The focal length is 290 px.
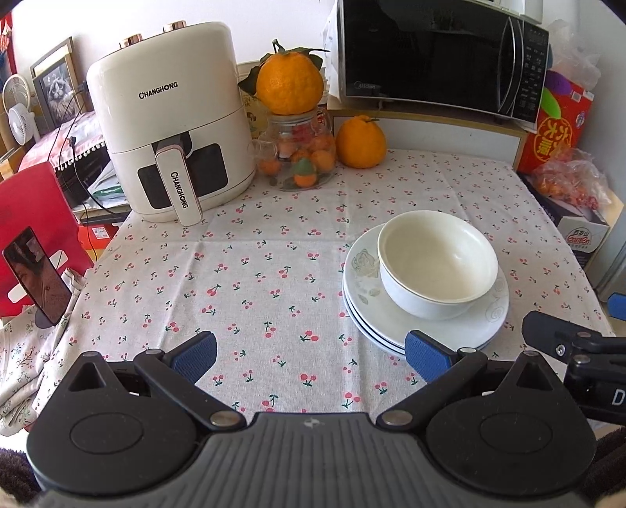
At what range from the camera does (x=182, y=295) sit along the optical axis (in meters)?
0.325

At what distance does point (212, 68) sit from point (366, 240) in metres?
0.308

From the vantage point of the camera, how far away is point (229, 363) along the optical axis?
264 mm

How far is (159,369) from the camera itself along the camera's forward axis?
79 mm

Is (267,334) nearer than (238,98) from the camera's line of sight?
Yes

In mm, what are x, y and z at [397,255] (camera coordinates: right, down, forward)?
(84, -10, 273)

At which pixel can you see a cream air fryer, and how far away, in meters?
(168,117), 0.313 meters

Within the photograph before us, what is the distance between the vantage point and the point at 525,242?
36.2 cm

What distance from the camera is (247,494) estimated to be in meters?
0.038

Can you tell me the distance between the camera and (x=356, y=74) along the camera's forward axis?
1.467 ft

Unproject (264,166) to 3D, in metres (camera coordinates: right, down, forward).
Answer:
(-0.077, -0.167, 0.469)

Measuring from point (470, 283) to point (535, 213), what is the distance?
322mm

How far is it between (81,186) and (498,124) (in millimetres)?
1192

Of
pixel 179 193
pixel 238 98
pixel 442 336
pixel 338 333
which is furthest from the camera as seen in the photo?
pixel 238 98

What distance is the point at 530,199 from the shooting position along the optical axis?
0.437 metres

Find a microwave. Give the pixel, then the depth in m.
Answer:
(438, 55), 0.402 m

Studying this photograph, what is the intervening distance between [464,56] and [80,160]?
101.5 centimetres

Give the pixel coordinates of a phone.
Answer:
(37, 276)

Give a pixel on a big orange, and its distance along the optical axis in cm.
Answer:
(361, 141), 45.9 cm

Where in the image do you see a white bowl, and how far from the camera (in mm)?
(437,263), 280 mm

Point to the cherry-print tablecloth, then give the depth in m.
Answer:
(250, 274), 0.343 m

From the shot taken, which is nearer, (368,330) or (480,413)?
(480,413)

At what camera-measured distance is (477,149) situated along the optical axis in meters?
0.565
